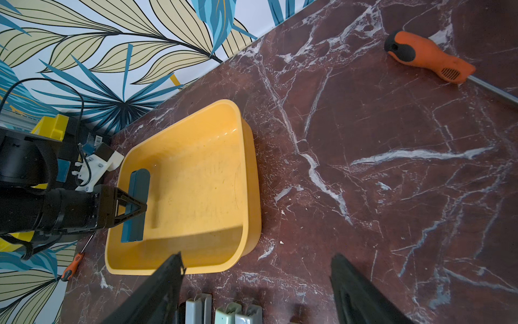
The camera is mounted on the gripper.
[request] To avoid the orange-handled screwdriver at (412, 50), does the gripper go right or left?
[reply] left
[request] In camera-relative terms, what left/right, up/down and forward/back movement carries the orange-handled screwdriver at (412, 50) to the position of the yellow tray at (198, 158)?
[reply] left: 0.324 metres, then down: 0.125 metres, then forward: 0.182 metres
